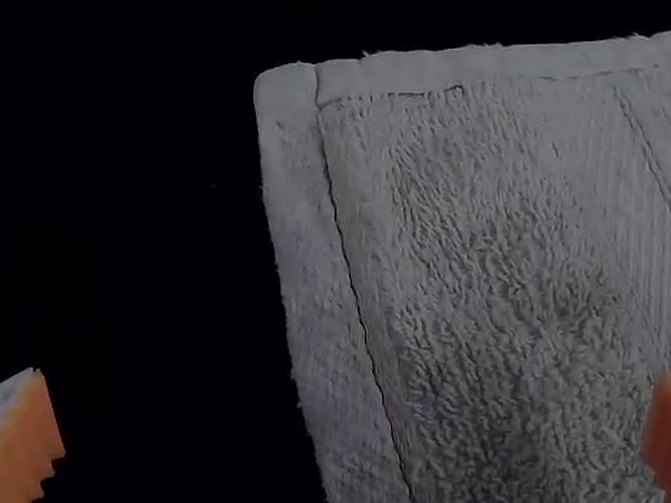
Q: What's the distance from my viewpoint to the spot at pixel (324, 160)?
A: About 15.5 centimetres
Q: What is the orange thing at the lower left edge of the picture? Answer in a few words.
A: a gripper fingertip
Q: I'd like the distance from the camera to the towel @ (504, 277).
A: About 14.6 centimetres
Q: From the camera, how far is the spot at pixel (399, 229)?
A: About 14.9 centimetres
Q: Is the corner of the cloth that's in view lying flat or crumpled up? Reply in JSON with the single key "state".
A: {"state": "flat"}
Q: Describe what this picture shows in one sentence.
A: A corner of a grey terry towel with stitched hems lies on a black surface, with orange gripper fingertips partly visible at the left and right edges.
